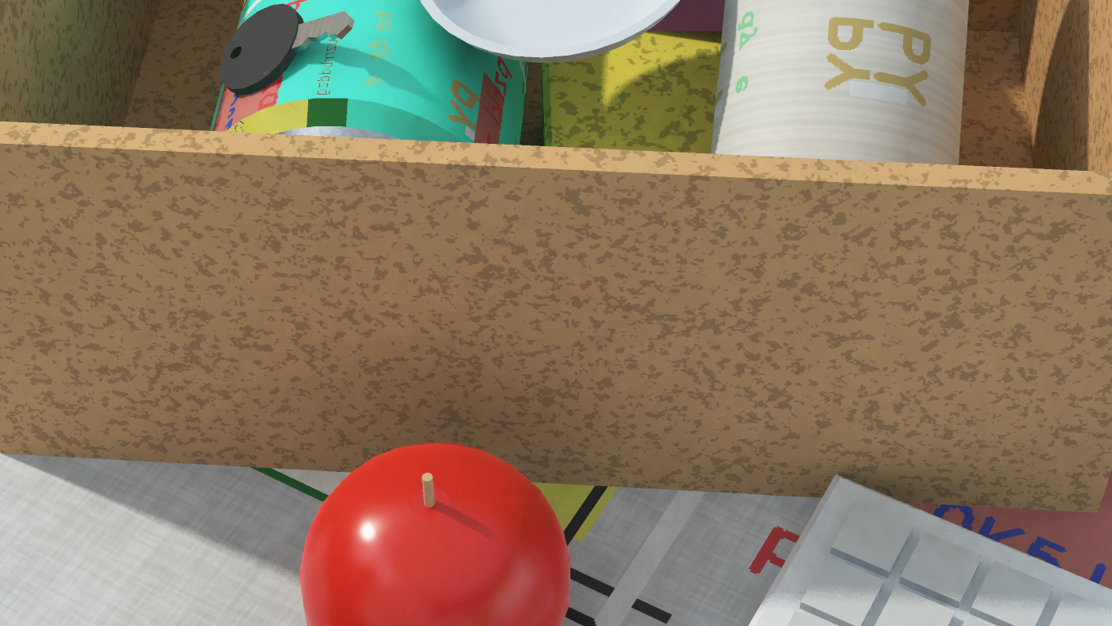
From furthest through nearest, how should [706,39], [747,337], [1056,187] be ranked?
[706,39]
[747,337]
[1056,187]

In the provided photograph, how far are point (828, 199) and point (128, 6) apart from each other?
27.6 cm

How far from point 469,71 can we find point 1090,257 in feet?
0.576

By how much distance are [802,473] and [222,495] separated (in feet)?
0.515

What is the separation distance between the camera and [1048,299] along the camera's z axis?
49.2cm

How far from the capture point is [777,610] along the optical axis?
517mm

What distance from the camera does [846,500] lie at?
1.770 ft

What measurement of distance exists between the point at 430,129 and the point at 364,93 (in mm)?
19

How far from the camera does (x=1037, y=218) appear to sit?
47.2 cm

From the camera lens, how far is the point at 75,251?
50.4 centimetres

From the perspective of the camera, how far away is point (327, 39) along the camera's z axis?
1.799 ft

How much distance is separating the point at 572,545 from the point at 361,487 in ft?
0.260

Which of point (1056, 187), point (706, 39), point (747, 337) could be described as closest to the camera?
point (1056, 187)

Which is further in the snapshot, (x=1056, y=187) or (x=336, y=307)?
(x=336, y=307)

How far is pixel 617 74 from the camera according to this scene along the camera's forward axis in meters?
0.605

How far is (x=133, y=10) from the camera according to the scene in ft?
2.156

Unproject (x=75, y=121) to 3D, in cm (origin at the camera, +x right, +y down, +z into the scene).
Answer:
(-14.0, -5.6, 59.9)

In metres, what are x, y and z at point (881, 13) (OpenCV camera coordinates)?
(0.084, -0.077, 0.529)

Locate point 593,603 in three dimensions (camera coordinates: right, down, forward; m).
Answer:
(0.010, 0.076, 0.535)

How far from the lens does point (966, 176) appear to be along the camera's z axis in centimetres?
46.9

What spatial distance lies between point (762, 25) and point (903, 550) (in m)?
0.141

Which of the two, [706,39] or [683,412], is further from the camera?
[706,39]
